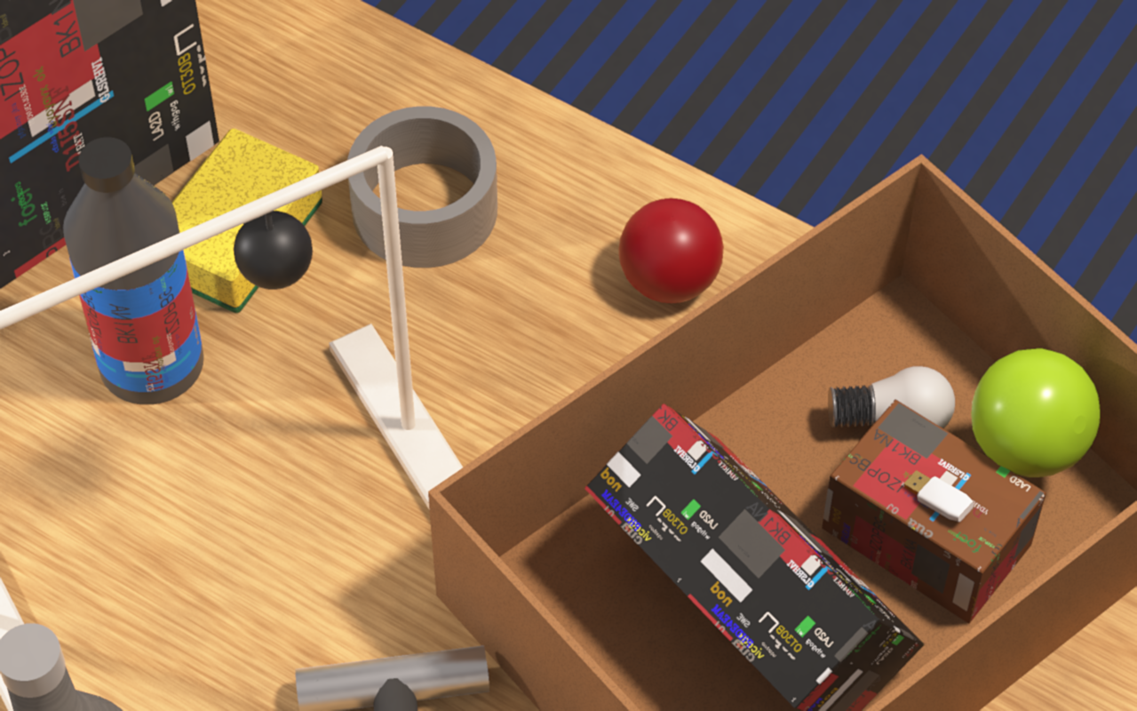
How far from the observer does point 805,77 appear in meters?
2.814

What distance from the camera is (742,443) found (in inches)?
65.64

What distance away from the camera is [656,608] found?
63.09 inches

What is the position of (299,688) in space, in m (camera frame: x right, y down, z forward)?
(-0.154, 0.191, 1.547)

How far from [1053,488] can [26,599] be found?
0.625 m

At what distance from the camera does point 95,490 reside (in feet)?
5.418

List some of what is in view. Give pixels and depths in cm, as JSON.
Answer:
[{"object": "box", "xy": [920, 531], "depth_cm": 156.0}]

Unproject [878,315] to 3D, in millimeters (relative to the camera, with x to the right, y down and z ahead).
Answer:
(198, -25, 1721)

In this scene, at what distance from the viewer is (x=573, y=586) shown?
63.42 inches

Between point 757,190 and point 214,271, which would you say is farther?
point 757,190

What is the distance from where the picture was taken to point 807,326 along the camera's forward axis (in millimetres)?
1696

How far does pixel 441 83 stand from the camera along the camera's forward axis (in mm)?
1832

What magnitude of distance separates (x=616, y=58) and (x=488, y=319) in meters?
1.147

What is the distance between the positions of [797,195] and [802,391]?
1057 mm

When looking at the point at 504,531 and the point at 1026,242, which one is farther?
the point at 1026,242

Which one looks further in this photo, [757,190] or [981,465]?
[757,190]

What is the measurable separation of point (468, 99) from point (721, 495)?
1.397ft

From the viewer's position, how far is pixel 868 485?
5.175ft
